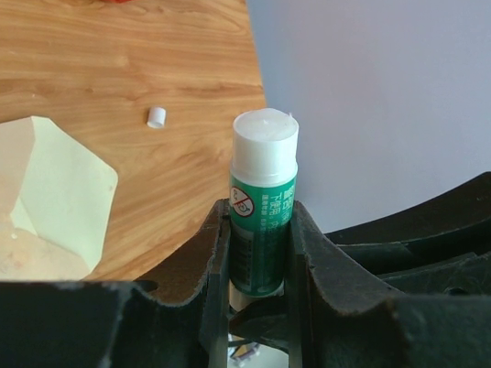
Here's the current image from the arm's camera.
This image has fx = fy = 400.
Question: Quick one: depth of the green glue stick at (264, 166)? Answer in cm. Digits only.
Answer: 10

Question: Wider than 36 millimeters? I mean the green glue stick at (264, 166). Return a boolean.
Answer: False

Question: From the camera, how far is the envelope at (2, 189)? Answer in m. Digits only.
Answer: 0.33

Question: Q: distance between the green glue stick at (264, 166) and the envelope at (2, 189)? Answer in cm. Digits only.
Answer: 31

